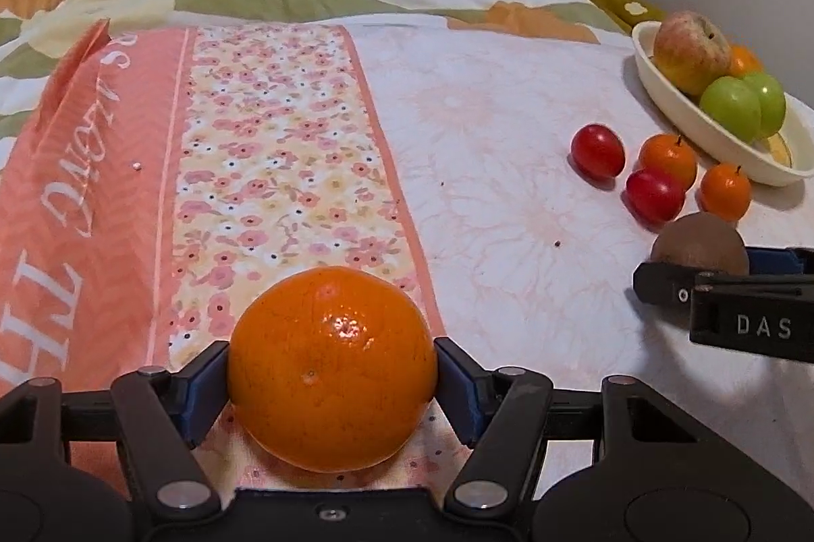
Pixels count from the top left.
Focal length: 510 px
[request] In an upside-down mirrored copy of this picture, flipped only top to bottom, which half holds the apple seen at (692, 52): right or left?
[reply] Right
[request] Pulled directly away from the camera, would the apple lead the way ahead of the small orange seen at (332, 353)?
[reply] Yes
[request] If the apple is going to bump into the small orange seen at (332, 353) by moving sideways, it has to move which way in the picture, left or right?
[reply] Left
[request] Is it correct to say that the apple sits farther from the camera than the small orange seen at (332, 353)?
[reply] Yes
